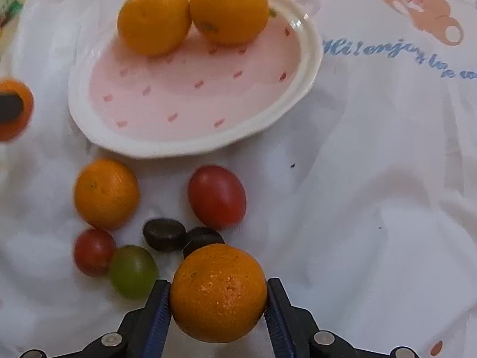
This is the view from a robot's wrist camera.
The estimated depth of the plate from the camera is 19 centimetres.
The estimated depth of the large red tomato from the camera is 15 centimetres.
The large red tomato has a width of 3 centimetres.
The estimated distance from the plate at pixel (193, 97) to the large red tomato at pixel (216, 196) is 9 centimetres.
